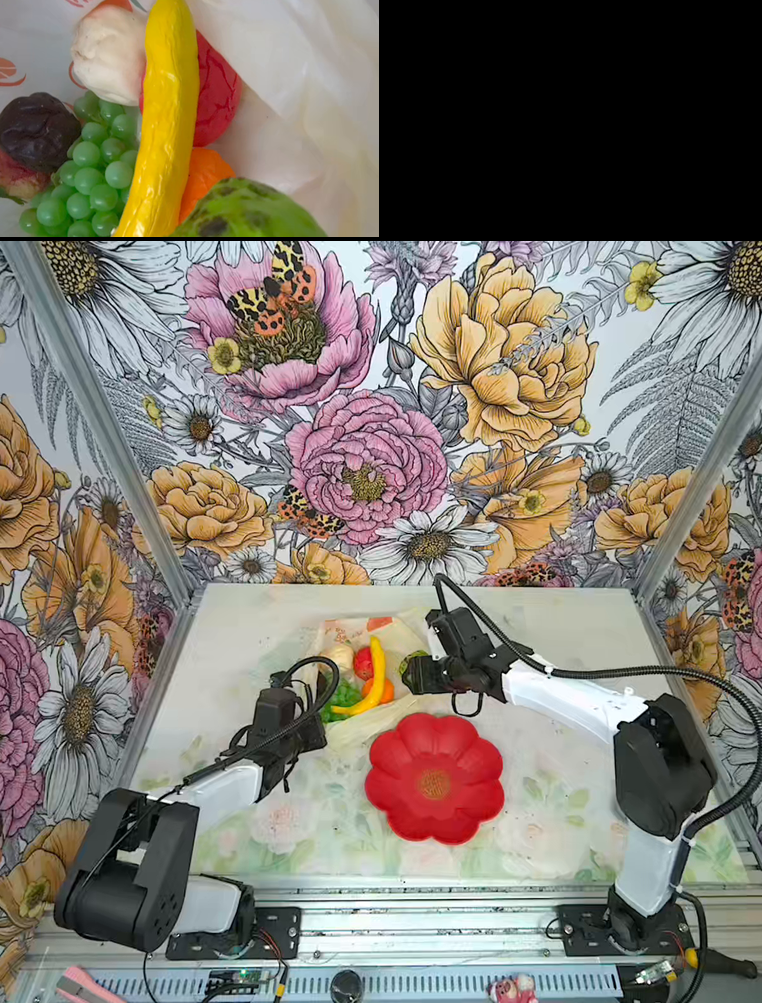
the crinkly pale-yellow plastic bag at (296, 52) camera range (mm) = 134
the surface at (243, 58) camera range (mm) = 158
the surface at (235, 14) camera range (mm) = 156
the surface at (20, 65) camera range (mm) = 270
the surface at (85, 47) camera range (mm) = 240
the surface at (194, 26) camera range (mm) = 174
